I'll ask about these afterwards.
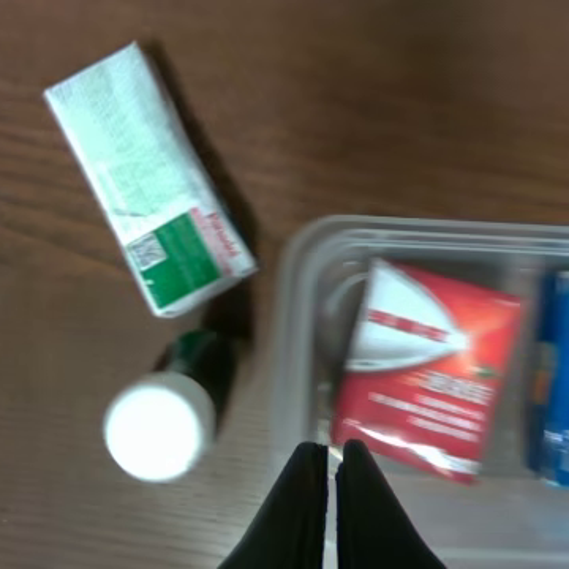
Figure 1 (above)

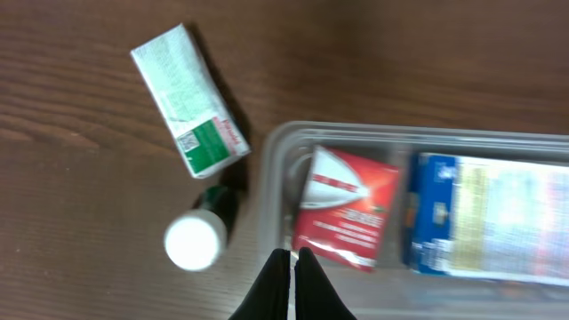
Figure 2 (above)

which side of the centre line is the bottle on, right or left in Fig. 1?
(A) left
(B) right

(A)

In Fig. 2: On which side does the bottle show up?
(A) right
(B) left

(B)

